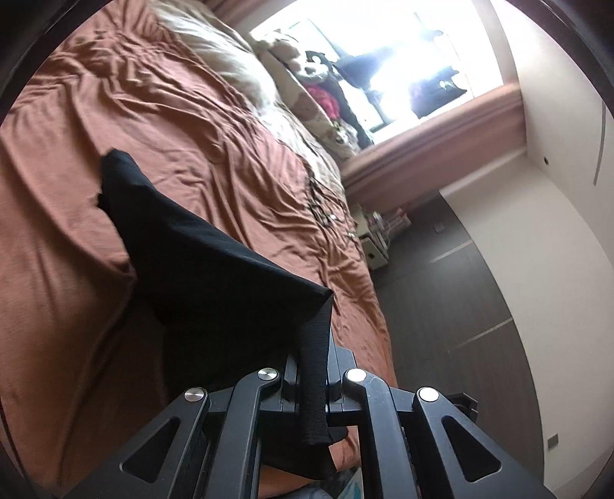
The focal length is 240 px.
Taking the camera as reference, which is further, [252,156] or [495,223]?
[495,223]

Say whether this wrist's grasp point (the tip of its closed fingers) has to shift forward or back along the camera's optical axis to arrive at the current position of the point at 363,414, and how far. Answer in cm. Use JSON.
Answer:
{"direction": "back", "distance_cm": 6.8}

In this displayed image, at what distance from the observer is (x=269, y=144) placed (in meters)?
0.72

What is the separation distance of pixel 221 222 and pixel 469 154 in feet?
6.54

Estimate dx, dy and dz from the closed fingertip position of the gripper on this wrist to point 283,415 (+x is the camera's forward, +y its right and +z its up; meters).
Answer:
(-0.066, -0.007, -0.013)

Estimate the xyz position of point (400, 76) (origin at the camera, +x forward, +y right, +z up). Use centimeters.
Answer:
(140.3, 77.9, 160.1)

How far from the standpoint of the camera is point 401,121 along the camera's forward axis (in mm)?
2044

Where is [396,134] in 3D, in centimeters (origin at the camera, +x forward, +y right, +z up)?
(143.9, 64.3, 95.1)

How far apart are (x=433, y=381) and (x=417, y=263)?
920 millimetres

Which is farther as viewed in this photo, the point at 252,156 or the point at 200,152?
the point at 252,156

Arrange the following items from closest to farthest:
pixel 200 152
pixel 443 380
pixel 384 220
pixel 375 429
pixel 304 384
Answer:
pixel 375 429 < pixel 304 384 < pixel 200 152 < pixel 443 380 < pixel 384 220

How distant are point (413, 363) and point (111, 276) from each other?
66.69 inches

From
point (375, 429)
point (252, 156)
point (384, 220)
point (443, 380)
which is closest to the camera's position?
point (375, 429)

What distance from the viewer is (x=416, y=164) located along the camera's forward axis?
5.061 ft

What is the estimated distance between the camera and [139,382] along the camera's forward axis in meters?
0.17

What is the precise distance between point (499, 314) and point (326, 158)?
5.162 ft

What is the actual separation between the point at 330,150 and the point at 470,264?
1348 millimetres

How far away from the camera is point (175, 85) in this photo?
0.40 metres

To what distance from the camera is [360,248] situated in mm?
1095

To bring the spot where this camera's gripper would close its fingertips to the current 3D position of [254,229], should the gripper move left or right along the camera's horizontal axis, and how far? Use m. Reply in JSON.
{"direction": "left", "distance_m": 0.115}

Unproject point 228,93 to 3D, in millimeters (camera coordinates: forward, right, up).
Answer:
(613, -268, 584)

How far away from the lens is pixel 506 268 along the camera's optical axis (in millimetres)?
1285

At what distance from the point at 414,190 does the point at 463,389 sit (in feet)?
5.14

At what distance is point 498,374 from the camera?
40.45 inches

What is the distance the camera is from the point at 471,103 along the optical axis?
114.3 cm

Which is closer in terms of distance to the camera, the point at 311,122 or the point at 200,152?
the point at 200,152

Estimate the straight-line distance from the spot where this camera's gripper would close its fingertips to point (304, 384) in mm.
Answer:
54
